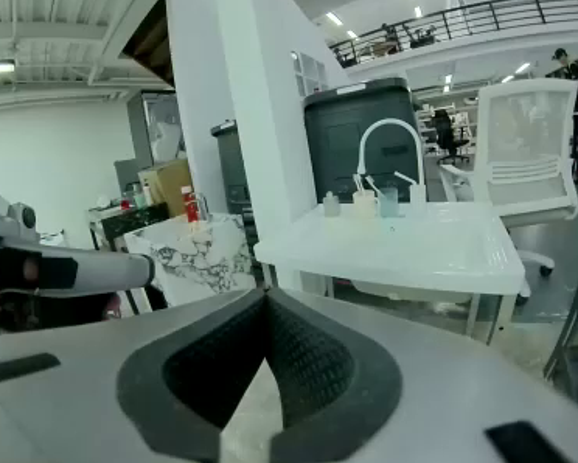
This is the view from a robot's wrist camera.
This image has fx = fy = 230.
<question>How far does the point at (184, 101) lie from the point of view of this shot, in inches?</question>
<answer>approx. 57.9 inches</answer>
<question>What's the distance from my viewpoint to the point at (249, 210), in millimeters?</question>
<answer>approx. 1545 millimeters</answer>
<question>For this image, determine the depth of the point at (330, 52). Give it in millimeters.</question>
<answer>approx. 3108 millimeters</answer>
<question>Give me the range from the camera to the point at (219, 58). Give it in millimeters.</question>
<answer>approx. 1626 millimeters</answer>
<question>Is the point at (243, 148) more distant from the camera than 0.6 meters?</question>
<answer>yes</answer>
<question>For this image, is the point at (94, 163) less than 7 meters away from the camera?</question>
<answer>yes</answer>
